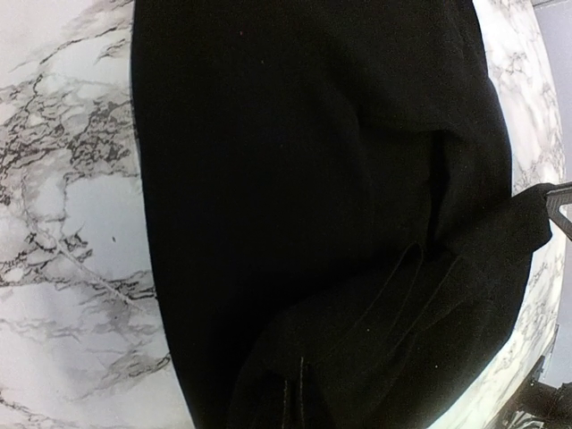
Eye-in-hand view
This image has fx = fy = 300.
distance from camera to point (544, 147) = 32 cm
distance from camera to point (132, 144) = 11 cm
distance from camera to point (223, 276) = 12 cm
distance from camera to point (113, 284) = 11 cm
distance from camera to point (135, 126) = 11 cm
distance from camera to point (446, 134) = 17 cm
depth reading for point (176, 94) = 11 cm
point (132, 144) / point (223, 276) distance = 7 cm
